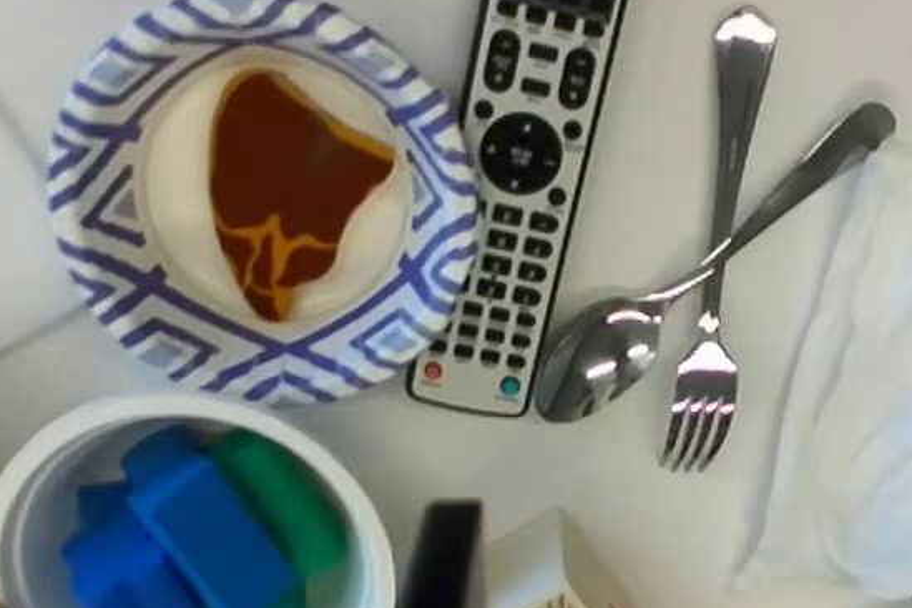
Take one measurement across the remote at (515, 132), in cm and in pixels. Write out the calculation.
Real size ≈ 4.7 cm
Edge pixels: (464, 122), (590, 149)
Size in the image = sqrt((590 - 464)^2 + (149 - 122)^2) = 129 px
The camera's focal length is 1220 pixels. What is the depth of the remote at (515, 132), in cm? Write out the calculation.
Distance = focal length * real size / size in the image = 1220 * 4.7 / 129 = 44.4 cm
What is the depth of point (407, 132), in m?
0.44
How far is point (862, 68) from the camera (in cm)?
46.0
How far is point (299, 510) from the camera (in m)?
0.46
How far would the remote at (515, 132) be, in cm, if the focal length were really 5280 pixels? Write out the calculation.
Distance = focal length * real size / size in the image = 5280 * 4.7 / 129 = 192.4 cm
